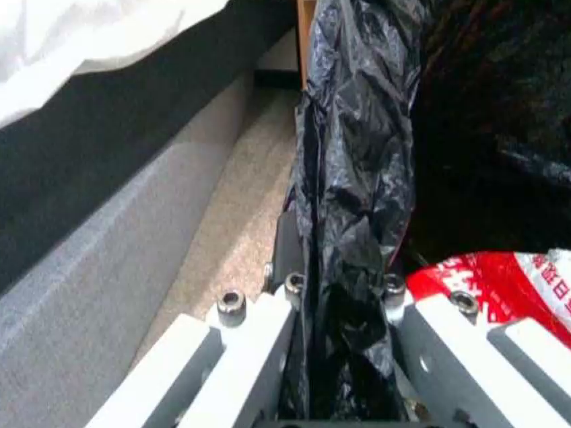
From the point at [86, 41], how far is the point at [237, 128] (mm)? 606 mm
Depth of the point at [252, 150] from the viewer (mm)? 863 mm
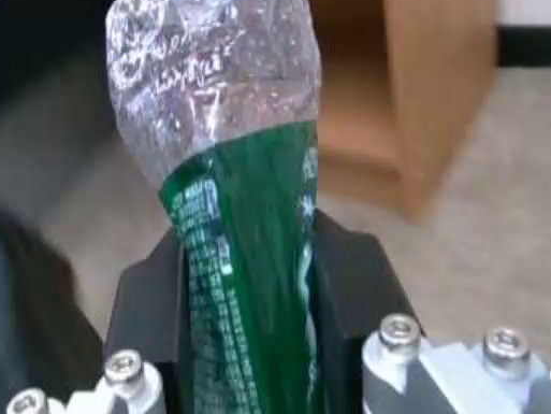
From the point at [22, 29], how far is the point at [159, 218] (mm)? 281 mm
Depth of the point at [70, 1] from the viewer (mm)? 749 mm
